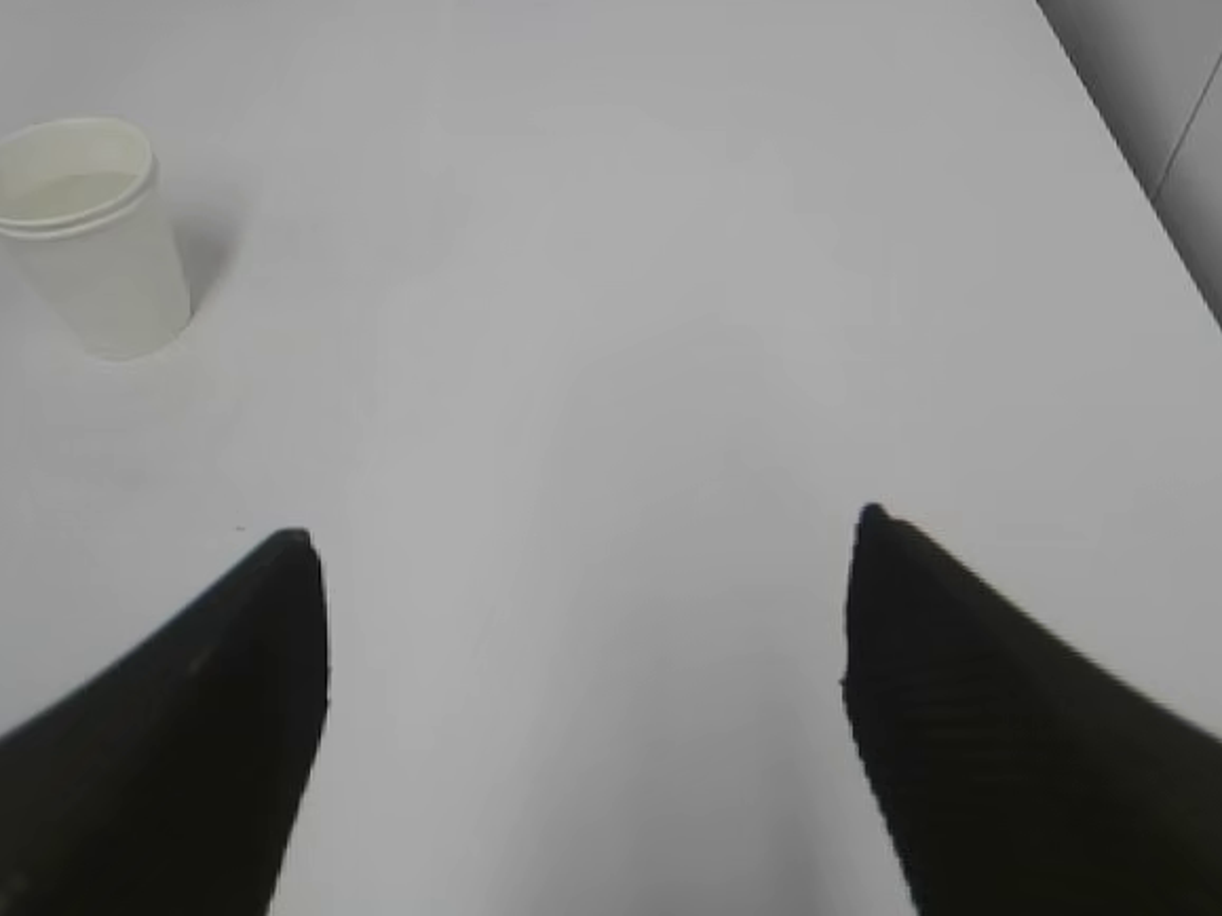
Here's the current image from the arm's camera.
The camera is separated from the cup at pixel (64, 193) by 43.9 centimetres.
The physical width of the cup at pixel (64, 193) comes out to 6.4 centimetres.
